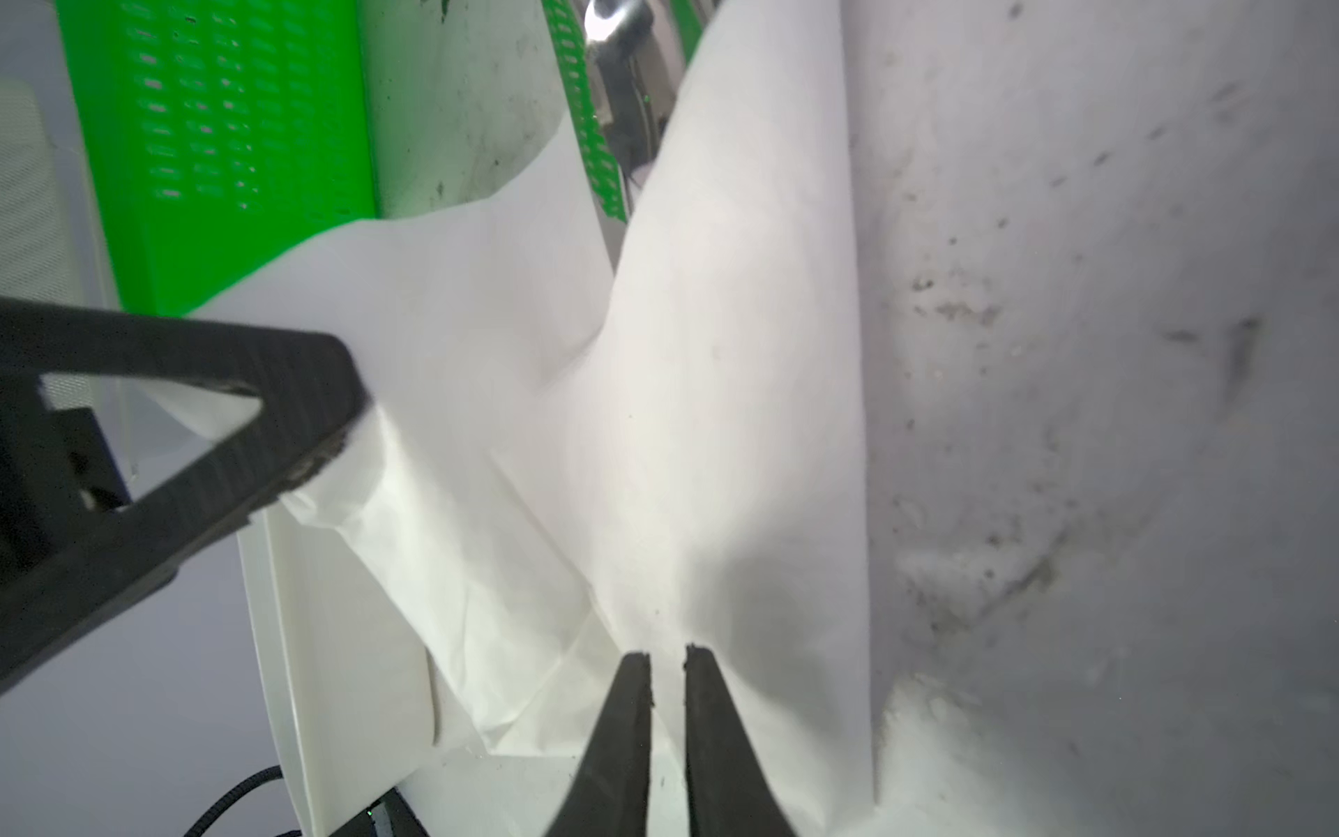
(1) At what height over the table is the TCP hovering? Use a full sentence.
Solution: To bring its tips level with the table, the hand must descend 3.3 centimeters.
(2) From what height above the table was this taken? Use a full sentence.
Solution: The lens's height over the table is 9.4 centimeters.
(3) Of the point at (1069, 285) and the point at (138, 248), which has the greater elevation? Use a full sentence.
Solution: Of the point at (1069, 285) and the point at (138, 248), the point at (138, 248) is higher.
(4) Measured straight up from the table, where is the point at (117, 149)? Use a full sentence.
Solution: The point at (117, 149) is 9.2 centimeters above the table.
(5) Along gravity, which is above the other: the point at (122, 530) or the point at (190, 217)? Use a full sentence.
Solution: Of the point at (122, 530) and the point at (190, 217), the point at (122, 530) is higher.
